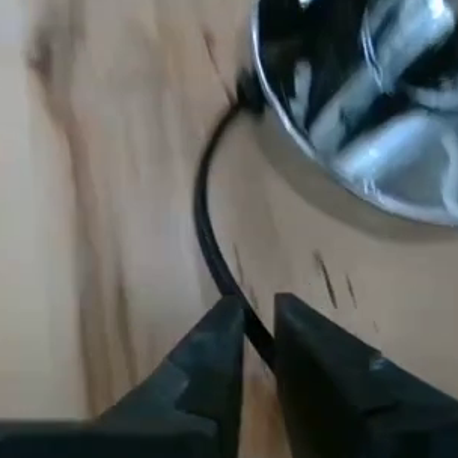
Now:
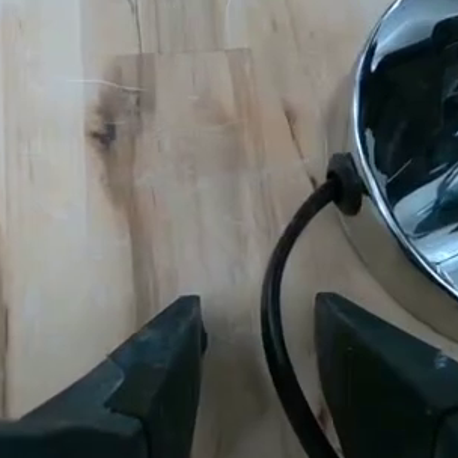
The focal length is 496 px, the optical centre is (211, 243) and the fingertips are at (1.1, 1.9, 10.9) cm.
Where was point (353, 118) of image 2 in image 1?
[253, 32]
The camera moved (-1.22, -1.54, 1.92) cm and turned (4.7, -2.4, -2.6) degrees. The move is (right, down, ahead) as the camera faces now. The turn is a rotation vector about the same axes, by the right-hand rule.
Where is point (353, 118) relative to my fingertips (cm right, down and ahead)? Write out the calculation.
In image 1: (253, 32)
Lens distortion: small
With the camera's turn undone = (253, 32) rotated by (-4.7, 2.4, 2.6) degrees = (281, 80)
Shift in x = 281 - 353 = -72 px
Pixels from centre = 281 - 211 = 70 px
Depth = (focal length * move right - pixels from centre * move ahead) / shift = (496 * (-1.22) - 70 * 1.92) / (-72) = (-605.12 - 134.4) / (-72) = -739.52 / (-72) = 10.3 cm
Right of the camera = (x - centre x) * depth / focal length = (353 - 211) * 10.3 / 496 = 2.9 cm
Down from the camera = (y - centre y) * depth / focal length = (118 - 243) * 10.3 / 496 = -2.6 cm
From the fingertips = (right, down, depth) - fingertips = (2.9, -2.6, 10.3) - (1.1, 1.9, 10.9) = (1.8, -4.5, -0.6) cm
Between the fingers? no
